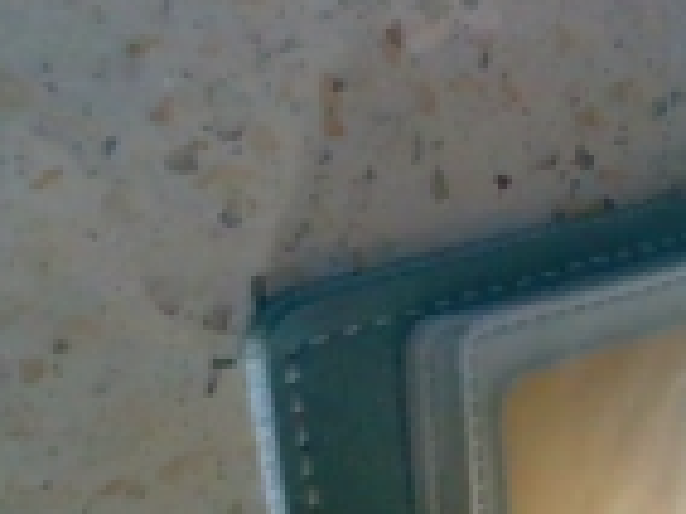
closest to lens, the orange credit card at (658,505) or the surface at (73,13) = surface at (73,13)
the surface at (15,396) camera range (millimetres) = 70
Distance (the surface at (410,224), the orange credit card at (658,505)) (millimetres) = 43
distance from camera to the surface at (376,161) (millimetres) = 81
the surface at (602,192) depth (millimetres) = 94
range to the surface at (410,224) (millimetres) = 84
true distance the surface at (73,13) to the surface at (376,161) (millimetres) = 27
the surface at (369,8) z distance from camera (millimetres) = 78
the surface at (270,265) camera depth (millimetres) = 78
